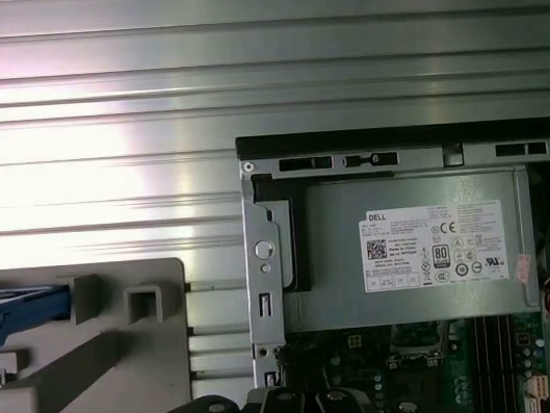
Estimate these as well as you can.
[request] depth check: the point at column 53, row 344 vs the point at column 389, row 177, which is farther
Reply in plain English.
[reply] The point at column 53, row 344 lies farther out.
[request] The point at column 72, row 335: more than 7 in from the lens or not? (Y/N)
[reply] Y
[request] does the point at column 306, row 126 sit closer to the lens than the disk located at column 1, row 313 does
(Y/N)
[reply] N
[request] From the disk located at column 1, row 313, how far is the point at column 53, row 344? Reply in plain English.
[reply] Just about 5.2 in.
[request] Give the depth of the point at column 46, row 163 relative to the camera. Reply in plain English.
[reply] Roughly 14.8 in from the viewpoint.
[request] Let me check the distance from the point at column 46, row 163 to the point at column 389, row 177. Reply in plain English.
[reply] roughly 12.4 in
